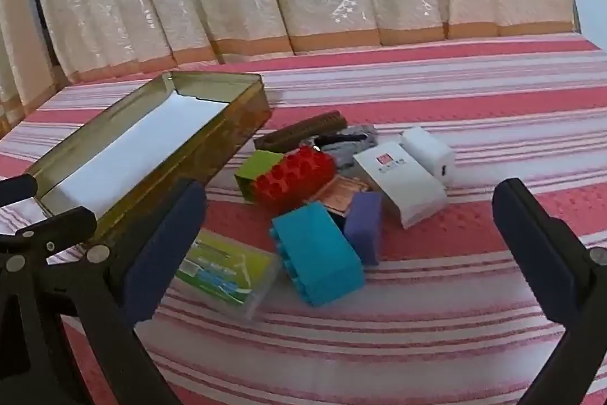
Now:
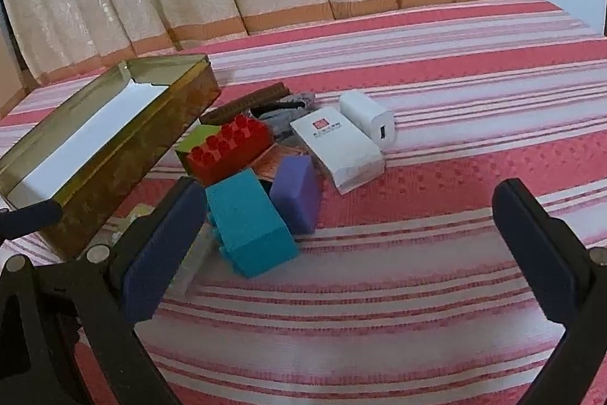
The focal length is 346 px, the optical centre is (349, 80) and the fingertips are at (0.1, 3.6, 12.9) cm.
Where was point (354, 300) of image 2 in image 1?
[418, 328]
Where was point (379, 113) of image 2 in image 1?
[444, 153]
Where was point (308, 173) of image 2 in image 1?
[380, 210]
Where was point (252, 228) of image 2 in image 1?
[328, 261]
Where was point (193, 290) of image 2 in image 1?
[259, 317]
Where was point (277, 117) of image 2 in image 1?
[341, 149]
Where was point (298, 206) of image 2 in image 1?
[371, 241]
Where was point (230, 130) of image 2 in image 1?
[296, 161]
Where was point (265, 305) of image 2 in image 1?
[333, 333]
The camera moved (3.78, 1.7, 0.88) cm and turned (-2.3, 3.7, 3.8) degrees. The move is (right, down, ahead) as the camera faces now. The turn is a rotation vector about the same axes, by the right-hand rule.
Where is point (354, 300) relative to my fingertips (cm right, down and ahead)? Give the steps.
In image 1: (418, 328)
Lens distortion: too large to triangulate
Depth: about 16.4 cm
Right of the camera: about 0.2 cm
Down from the camera: about 12.2 cm
From the fingertips = (right, down, depth) - fingertips = (0.2, 12.2, 16.4) - (0.1, 3.6, 12.9) = (0.1, 8.6, 3.5) cm
Between the fingers? no
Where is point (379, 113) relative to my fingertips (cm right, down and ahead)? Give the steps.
In image 1: (444, 153)
Lens distortion: too large to triangulate
Depth: about 25.9 cm
Right of the camera = (x - centre x) * depth / focal length = (379 - 349) * 25.9 / 346 = 2.2 cm
Down from the camera = (y - centre y) * depth / focal length = (113 - 80) * 25.9 / 346 = 2.5 cm
From the fingertips = (right, down, depth) - fingertips = (2.2, 2.5, 25.9) - (0.1, 3.6, 12.9) = (2.1, -1.1, 13.0) cm
Between the fingers? no
